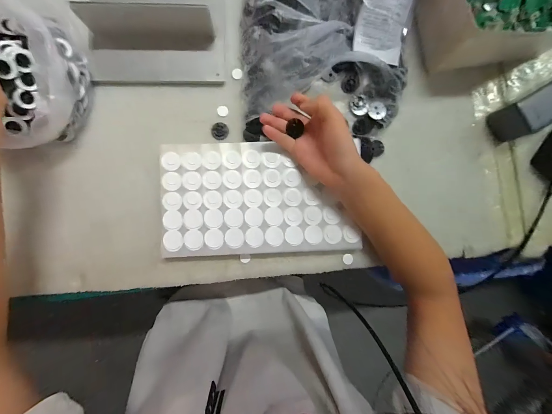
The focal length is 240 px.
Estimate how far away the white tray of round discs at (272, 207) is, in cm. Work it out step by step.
Opposite edges: (160, 245), (362, 239)
Real span ≈ 30.2 cm
Span in pixels = √((362 − 160)² + (245 − 239)²) = 202 px
Distance = focal length × real span ÷ span in pixels = 240 × 30.2 ÷ 202 = 35.9 cm
